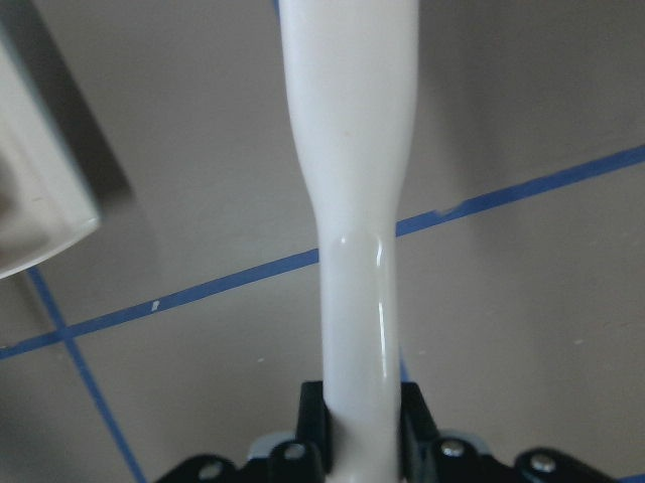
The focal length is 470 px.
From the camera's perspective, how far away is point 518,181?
0.291 metres

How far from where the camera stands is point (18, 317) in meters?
0.365

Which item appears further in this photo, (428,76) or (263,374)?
(263,374)

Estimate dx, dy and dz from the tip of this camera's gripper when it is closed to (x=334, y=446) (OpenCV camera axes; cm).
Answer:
(-0.9, 0.1, -2.5)

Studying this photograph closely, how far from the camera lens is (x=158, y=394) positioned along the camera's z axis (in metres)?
0.373

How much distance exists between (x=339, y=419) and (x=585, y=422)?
0.284 metres

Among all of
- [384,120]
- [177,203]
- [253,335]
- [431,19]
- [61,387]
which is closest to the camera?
[384,120]

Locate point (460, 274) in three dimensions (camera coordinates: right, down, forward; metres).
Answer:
(0.091, 0.021, 0.314)

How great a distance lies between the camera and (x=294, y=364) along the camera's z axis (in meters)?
0.350

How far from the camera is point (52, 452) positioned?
1.328 feet

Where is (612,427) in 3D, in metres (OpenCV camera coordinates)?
(0.209, 0.133, 0.336)

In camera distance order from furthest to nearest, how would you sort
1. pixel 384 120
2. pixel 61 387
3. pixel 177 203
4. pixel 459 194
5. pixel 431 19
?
1. pixel 61 387
2. pixel 177 203
3. pixel 459 194
4. pixel 431 19
5. pixel 384 120

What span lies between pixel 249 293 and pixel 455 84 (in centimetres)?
19.4

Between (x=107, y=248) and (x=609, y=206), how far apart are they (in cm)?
33.7

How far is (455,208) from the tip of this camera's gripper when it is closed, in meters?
0.177

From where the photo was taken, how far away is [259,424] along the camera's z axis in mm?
370

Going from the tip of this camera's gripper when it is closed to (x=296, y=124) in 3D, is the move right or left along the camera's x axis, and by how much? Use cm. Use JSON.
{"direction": "left", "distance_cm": 2.0}

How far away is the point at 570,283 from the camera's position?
0.307 metres

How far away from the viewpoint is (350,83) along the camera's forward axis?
132mm

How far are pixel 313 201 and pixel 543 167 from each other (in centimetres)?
20.1

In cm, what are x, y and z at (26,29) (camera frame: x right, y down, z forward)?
(-18.8, -13.6, 29.5)

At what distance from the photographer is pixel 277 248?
323 mm

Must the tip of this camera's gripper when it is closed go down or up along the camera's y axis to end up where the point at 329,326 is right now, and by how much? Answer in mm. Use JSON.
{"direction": "up", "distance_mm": 33}

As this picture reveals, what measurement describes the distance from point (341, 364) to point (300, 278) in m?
0.192

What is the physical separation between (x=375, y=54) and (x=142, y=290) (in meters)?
0.274

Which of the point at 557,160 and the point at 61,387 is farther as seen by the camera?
the point at 61,387

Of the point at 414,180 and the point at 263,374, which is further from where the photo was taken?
the point at 263,374
